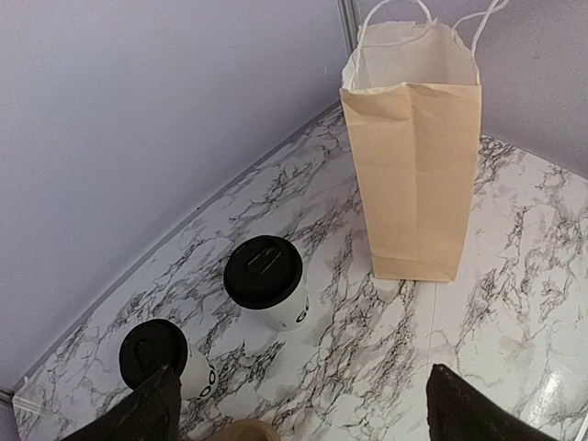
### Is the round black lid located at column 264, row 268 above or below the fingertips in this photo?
In the photo, the round black lid located at column 264, row 268 is above the fingertips.

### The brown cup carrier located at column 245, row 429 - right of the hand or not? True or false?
false

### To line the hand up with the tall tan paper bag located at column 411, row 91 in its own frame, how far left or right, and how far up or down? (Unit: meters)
The in-plane displacement from the gripper axis to the tall tan paper bag located at column 411, row 91 amounts to 0.080 m right and 0.093 m up.

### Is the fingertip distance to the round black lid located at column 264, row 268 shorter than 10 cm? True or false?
false

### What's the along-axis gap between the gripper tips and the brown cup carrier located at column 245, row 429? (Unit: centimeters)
10.4 cm ahead.

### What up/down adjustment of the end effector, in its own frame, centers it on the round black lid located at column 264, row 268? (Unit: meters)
The up/down offset of the round black lid located at column 264, row 268 from the tool axis, in the gripper's frame, is 0.085 m down.

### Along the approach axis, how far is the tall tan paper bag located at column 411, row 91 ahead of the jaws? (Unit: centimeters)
I'd say 16.5 cm.

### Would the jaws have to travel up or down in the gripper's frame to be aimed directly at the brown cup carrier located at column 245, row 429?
For pointing at the brown cup carrier located at column 245, row 429, the required vertical shift in the tool frame is down.

